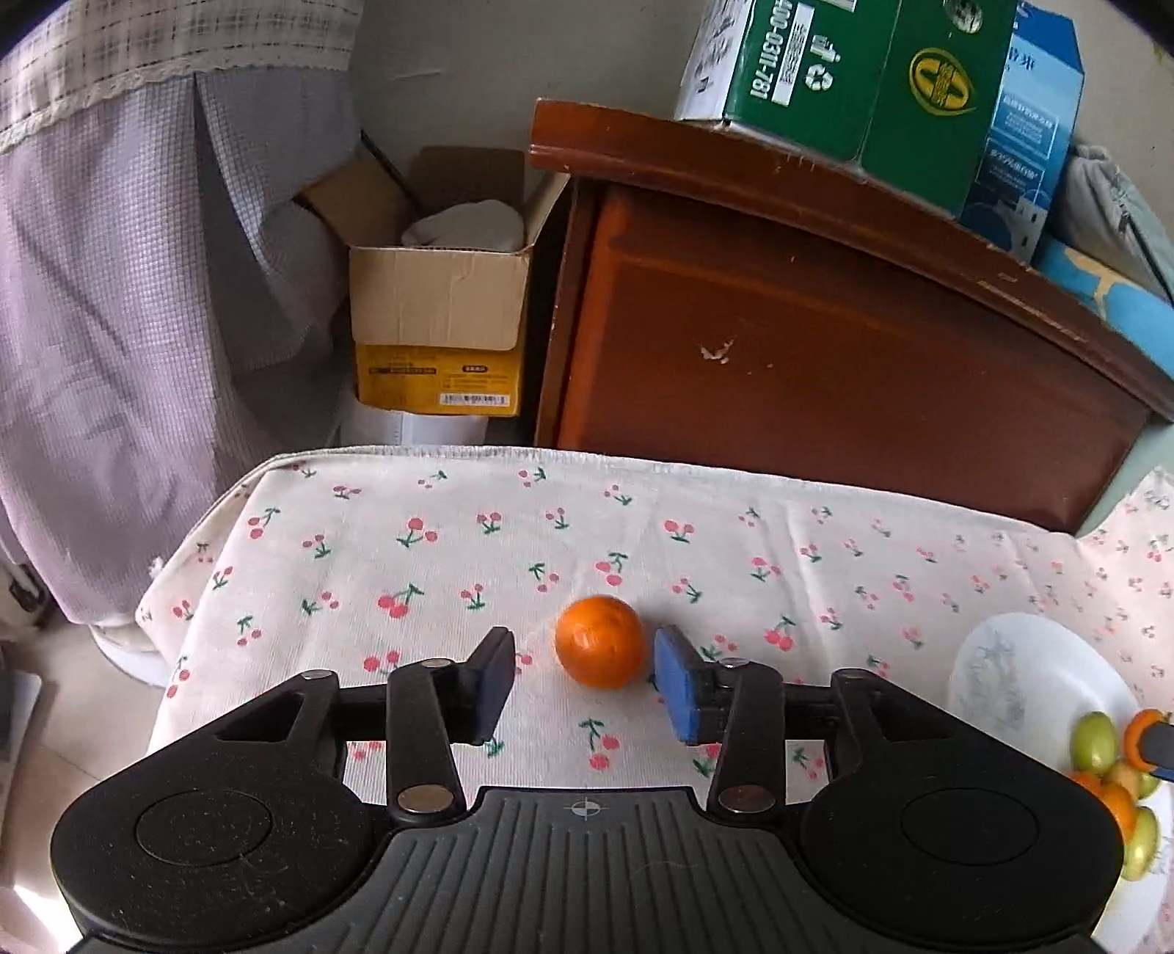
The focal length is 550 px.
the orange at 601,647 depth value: 17.3 cm
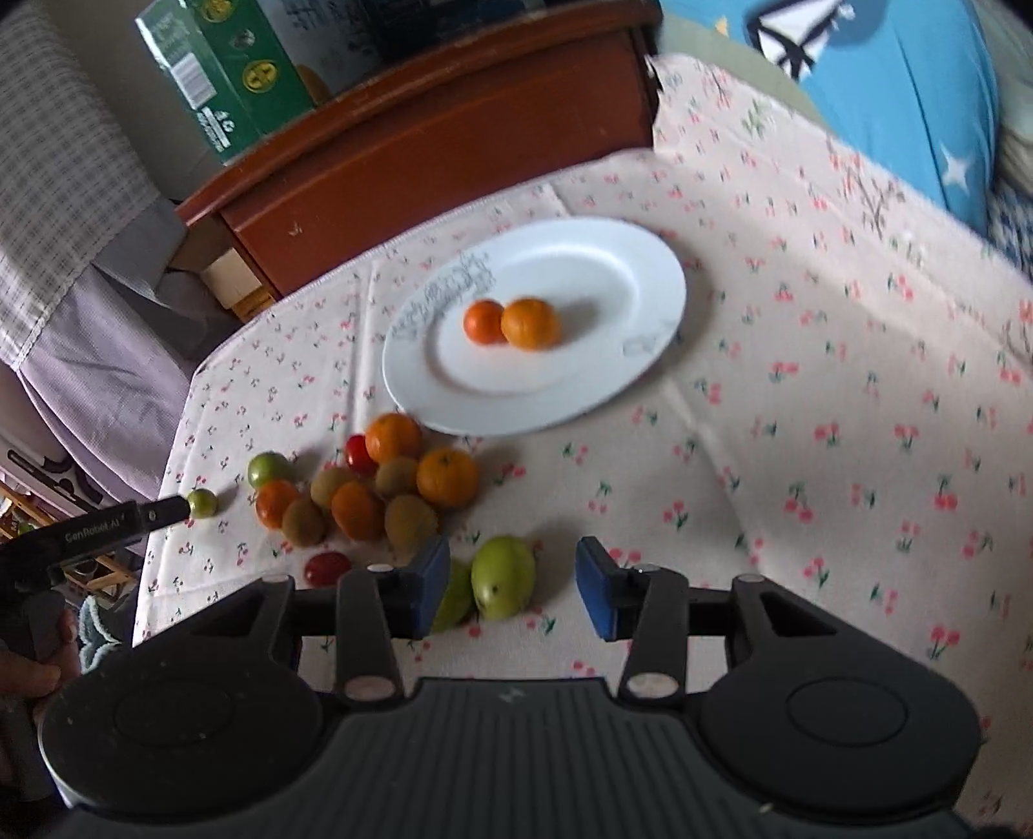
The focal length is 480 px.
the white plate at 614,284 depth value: 30.4 cm
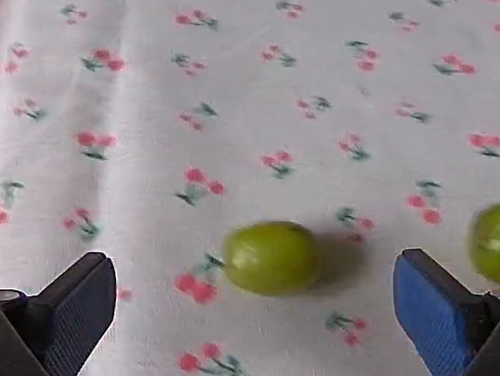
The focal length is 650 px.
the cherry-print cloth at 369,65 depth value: 28.3 cm
